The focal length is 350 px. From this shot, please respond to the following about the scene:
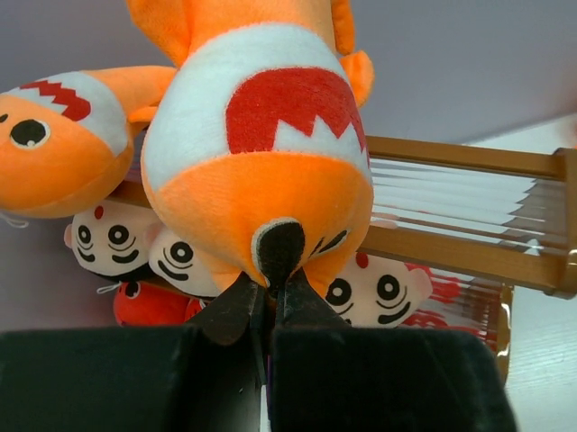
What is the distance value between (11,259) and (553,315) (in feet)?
2.17

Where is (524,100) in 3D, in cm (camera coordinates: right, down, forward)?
(37.9, -19.6, 56.6)

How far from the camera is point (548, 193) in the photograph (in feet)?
0.76

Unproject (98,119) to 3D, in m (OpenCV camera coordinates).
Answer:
(-0.147, -0.078, 0.267)

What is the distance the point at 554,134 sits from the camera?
0.60 m

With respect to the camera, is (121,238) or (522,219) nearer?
(522,219)

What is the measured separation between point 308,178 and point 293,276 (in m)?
0.03

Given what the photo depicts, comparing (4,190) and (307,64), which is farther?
(4,190)

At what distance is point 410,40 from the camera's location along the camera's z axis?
1.441ft

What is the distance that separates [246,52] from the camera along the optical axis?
110 mm

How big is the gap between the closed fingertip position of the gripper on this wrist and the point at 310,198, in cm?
5.3

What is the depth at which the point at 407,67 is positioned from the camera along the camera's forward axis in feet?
1.55

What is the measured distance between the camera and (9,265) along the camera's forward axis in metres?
0.38

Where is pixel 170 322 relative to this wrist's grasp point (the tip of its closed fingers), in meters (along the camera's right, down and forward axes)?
(-0.152, 0.117, 0.312)

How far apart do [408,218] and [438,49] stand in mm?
320

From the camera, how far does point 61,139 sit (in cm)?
24.3

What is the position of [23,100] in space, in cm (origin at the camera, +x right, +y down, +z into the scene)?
(-19.2, -8.7, 25.1)

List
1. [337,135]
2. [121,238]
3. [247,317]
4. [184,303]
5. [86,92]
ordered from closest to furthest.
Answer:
[247,317] < [337,135] < [86,92] < [121,238] < [184,303]

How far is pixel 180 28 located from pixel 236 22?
0.03 meters

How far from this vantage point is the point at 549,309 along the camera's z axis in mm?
461

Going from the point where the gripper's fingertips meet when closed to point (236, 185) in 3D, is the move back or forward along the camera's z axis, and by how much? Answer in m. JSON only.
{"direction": "back", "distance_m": 0.052}

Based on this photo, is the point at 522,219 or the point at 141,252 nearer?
the point at 522,219

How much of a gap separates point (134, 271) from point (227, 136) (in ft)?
1.10

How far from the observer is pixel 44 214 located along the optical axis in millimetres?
257

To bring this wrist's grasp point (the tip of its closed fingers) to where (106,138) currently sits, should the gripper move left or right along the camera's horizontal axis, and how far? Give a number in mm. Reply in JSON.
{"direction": "left", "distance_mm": 133}

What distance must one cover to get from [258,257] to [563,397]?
1.619 feet

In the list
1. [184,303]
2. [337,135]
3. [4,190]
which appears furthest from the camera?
[184,303]
